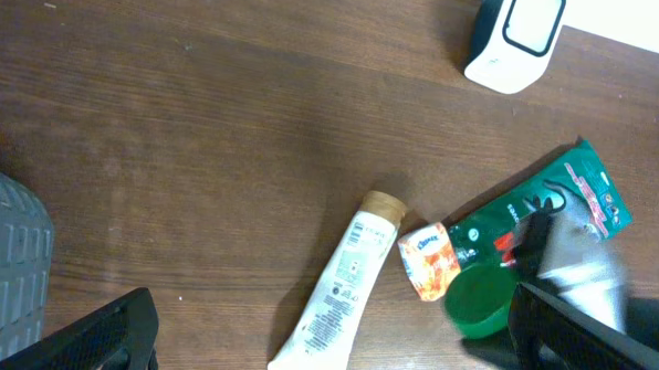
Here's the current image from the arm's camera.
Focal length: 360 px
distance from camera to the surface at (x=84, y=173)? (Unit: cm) 33.4cm
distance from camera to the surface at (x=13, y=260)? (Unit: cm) 22.2cm
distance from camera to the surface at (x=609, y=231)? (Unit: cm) 49.7cm
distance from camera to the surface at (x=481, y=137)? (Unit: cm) 47.6cm
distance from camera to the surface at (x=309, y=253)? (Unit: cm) 38.6cm
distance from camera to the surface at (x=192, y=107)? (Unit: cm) 37.2cm
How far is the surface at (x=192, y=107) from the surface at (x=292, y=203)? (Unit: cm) 14.4cm
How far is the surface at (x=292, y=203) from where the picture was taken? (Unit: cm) 38.8cm
